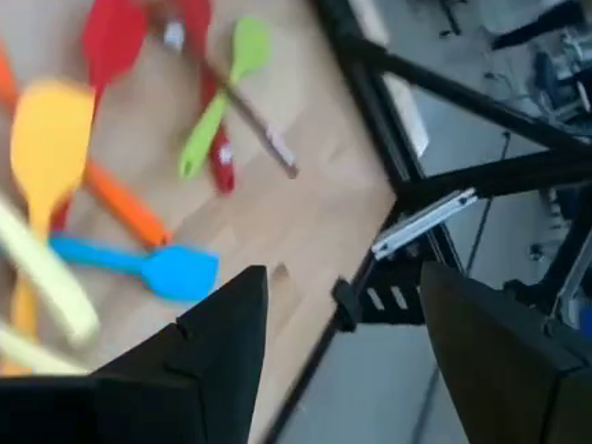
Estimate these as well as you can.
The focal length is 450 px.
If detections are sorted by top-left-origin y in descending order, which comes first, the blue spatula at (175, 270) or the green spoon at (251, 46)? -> the blue spatula
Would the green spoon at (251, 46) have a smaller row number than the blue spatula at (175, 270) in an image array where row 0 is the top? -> yes
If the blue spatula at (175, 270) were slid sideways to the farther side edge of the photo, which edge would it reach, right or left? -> right
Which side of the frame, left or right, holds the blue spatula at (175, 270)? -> left
